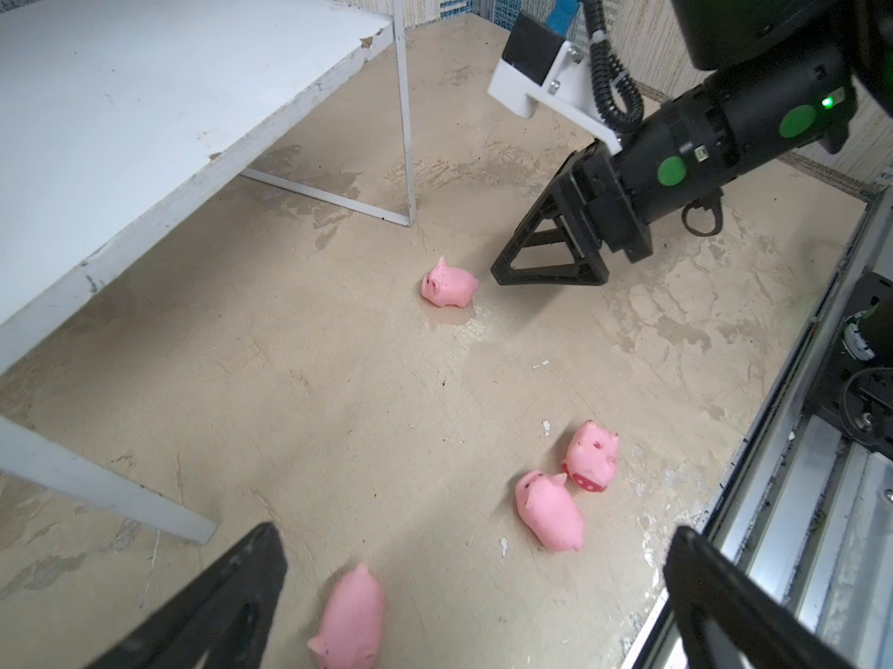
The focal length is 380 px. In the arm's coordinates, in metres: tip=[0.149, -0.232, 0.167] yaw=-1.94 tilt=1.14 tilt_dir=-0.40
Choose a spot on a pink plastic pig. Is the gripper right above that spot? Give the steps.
Pink plastic pig: at (343, 645)
Spot straight below the gripper: (457, 608)
Offset right in the image ≈ -0.055 m
Offset up in the image ≈ -0.016 m
Image right, in the arm's axes = (cos(yaw), sin(yaw)) = (cos(-1.94), sin(-1.94)) = (-0.361, -0.933)
Image up, in the arm's axes = (-sin(yaw), cos(yaw)) = (0.933, -0.361)
Move = offset right × image right + offset up × image up = -0.055 × (-0.361, -0.933) + (-0.016) × (0.933, -0.361) = (0.005, 0.057) m
Target = tip + move = (0.149, -0.232) + (0.005, 0.057) = (0.154, -0.175) m
Length of the move = √(0.005² + 0.057²) = 0.057 m
Lined up (within 0.02 m)? 0.057 ≥ 0.02, so no
